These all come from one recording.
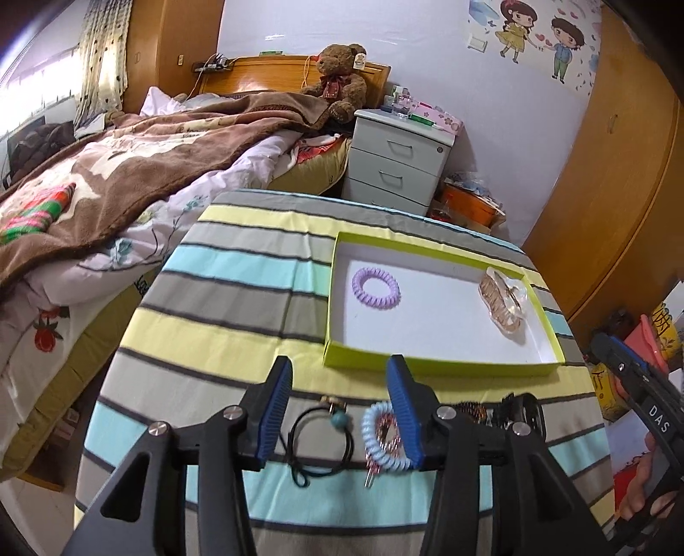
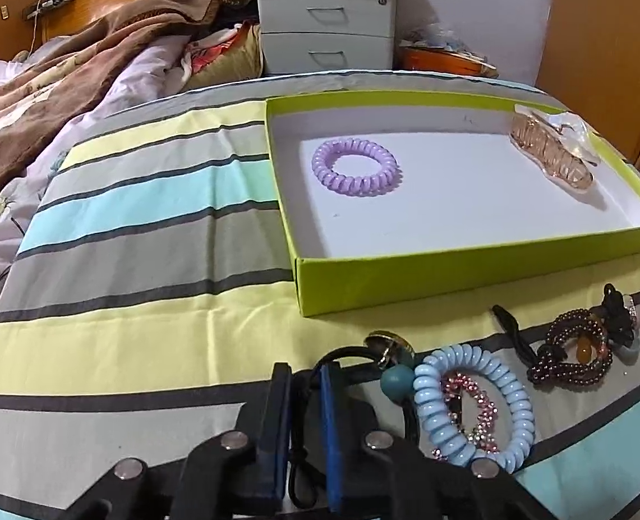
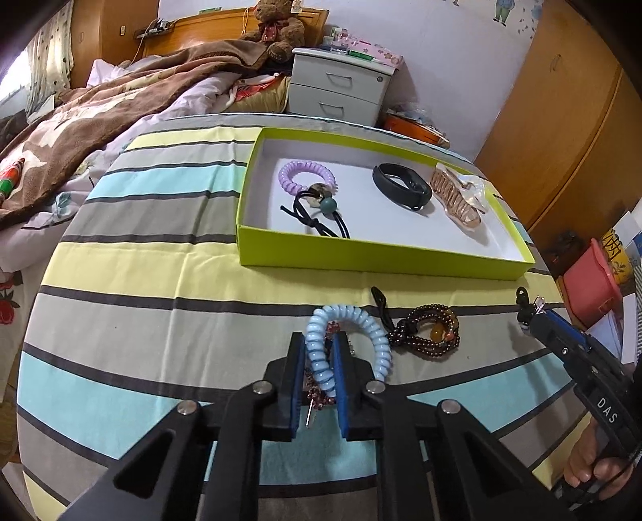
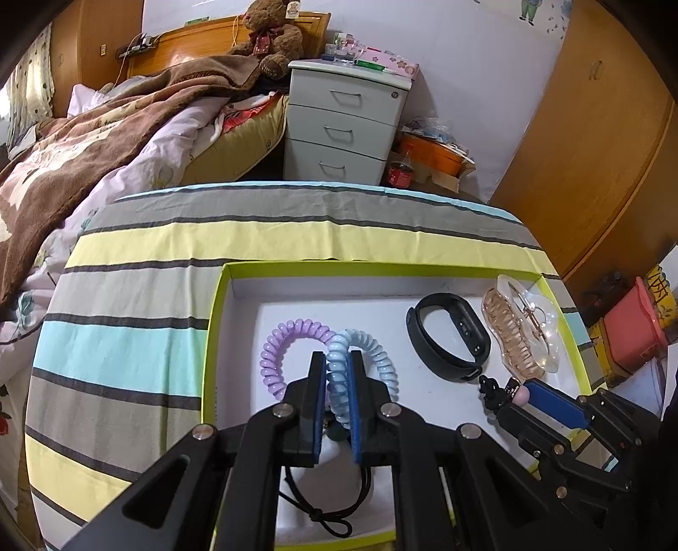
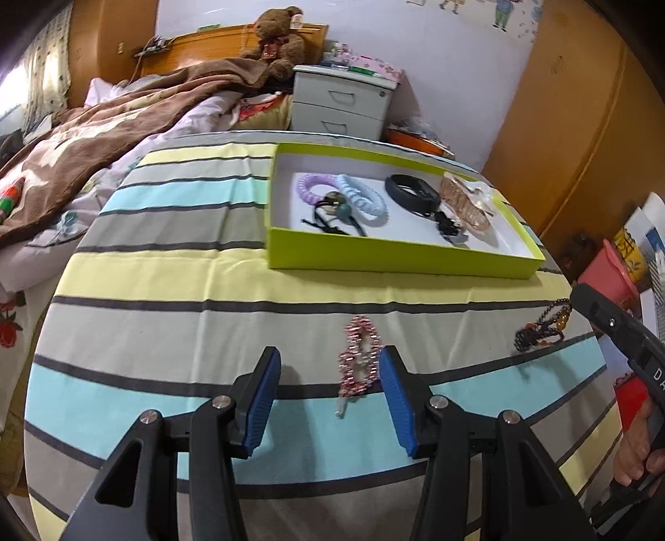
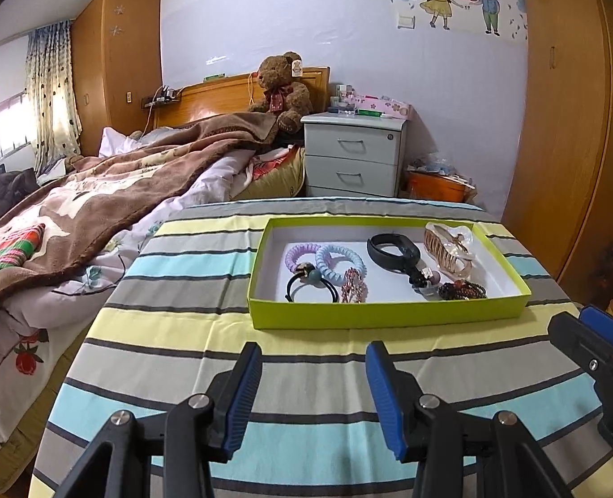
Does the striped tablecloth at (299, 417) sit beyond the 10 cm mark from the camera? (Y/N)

Y

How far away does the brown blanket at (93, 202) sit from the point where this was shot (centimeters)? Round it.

Around 64 cm

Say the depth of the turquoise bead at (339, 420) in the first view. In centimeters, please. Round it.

Around 17 cm

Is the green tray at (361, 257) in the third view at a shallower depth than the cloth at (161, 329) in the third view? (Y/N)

N

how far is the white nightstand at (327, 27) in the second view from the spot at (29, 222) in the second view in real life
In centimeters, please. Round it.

Around 88 cm

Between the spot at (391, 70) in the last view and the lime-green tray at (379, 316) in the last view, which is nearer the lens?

The lime-green tray at (379, 316) in the last view

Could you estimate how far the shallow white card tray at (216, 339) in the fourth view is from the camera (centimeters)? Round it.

Around 12 cm

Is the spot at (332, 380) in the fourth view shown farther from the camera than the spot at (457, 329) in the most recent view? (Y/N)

N

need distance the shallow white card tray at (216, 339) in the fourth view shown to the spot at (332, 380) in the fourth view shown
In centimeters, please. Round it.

Around 6 cm

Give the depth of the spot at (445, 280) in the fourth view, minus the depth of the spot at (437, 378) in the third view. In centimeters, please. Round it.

5 cm

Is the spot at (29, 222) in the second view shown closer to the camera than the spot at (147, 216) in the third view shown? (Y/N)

N

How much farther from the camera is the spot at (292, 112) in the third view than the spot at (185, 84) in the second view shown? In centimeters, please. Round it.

22 cm

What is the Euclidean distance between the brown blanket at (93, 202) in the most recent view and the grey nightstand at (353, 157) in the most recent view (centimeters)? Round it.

Around 95 cm

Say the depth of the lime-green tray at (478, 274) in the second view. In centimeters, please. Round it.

Around 14 cm

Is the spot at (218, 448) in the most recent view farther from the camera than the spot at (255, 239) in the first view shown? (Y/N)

N

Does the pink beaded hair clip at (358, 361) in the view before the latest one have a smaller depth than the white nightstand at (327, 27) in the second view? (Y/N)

Y

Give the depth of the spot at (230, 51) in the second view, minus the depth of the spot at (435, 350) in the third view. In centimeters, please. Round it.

68 cm

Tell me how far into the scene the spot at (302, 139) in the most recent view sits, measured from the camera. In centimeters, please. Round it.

Around 117 cm

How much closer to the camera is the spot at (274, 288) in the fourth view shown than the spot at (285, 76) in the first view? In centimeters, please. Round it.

103 cm

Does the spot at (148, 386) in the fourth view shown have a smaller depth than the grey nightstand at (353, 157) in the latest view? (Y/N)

Y

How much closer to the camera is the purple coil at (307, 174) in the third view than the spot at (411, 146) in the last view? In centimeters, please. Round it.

111 cm

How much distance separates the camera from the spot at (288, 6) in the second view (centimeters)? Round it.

Around 78 cm

